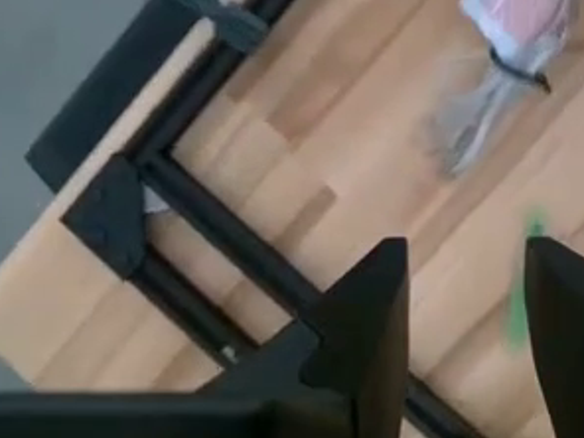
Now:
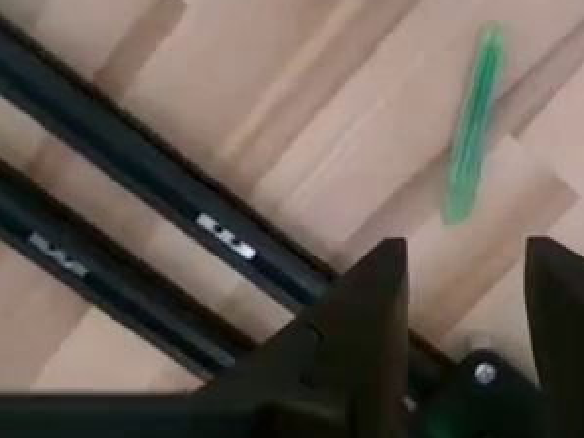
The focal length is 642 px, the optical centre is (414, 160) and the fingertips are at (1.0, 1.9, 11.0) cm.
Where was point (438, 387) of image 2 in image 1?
out of view
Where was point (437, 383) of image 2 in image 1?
out of view
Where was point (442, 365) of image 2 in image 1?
out of view
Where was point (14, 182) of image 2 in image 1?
[213, 311]
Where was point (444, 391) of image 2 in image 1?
out of view
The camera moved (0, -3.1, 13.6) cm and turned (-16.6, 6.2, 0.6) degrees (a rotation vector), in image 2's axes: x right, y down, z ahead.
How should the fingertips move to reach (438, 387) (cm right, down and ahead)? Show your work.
In image 1: out of view, so can't triangulate
Depth by eye ≈ 29.5 cm
Right of the camera = (x - centre x) * depth / focal length = (438 - 414) * 29.5 / 642 = 1.1 cm
Down from the camera = (y - centre y) * depth / focal length = (387 - 160) * 29.5 / 642 = 10.4 cm
Offset = (right, down, depth) - fingertips = (1.1, 10.4, 29.5) - (1.0, 1.9, 11.0) = (0.1, 8.5, 18.5) cm
Would closing now pinch that exact spot? no
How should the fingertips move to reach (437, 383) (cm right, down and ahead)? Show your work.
In image 1: out of view, so can't triangulate
Depth by eye ≈ 29.7 cm
Right of the camera = (x - centre x) * depth / focal length = (437 - 414) * 29.7 / 642 = 1.1 cm
Down from the camera = (y - centre y) * depth / focal length = (383 - 160) * 29.7 / 642 = 10.3 cm
Offset = (right, down, depth) - fingertips = (1.1, 10.3, 29.7) - (1.0, 1.9, 11.0) = (0.1, 8.4, 18.7) cm
Would closing now pinch that exact spot? no
